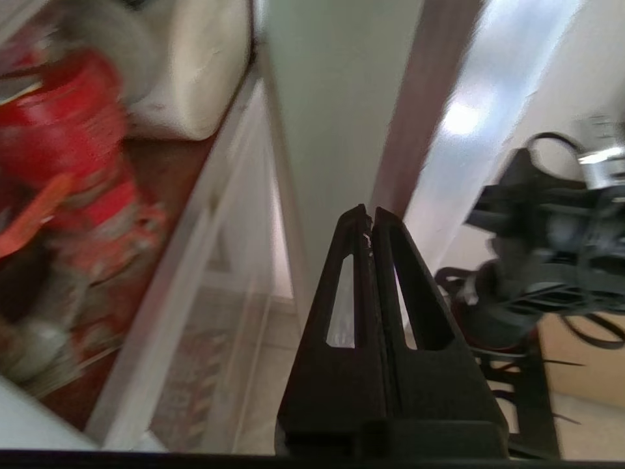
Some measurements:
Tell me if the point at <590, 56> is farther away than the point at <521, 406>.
yes
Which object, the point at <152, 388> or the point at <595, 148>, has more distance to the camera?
the point at <152, 388>
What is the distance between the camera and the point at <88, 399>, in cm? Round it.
37 cm
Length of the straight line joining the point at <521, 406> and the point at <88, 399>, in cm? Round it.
44 cm
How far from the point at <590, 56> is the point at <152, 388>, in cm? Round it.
74 cm
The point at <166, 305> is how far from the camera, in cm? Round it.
43 cm
